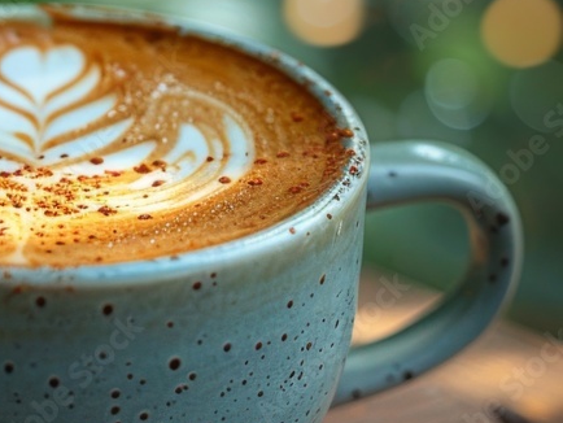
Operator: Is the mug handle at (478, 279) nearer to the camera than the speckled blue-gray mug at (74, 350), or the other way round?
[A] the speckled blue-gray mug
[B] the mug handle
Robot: A
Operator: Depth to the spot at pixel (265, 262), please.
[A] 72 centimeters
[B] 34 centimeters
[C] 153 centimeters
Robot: B
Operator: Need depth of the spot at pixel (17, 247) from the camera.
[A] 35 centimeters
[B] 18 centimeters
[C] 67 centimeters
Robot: A
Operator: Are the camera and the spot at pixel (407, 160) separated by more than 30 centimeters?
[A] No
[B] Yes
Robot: B
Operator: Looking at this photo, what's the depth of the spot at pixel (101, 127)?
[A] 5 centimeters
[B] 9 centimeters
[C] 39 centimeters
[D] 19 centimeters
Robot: C
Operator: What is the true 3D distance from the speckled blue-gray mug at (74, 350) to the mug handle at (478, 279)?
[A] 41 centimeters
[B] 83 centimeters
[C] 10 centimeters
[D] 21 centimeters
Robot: C
